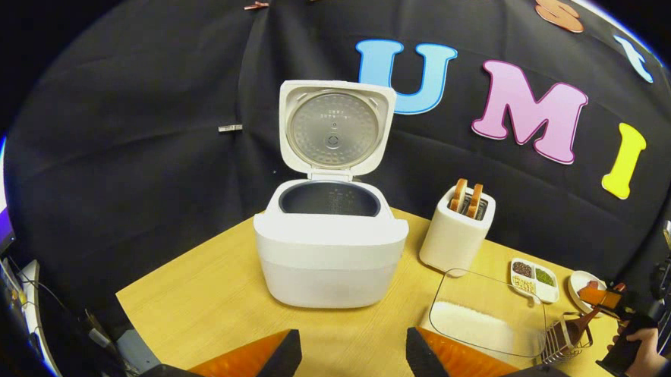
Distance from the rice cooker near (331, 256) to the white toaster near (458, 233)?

29.0 cm

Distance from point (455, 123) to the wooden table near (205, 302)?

82.0 cm

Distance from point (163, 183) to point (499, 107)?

116.4 cm

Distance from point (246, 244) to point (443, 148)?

64.0 cm

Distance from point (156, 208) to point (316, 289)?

79.4 cm

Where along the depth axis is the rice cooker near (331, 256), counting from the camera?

30.9 cm

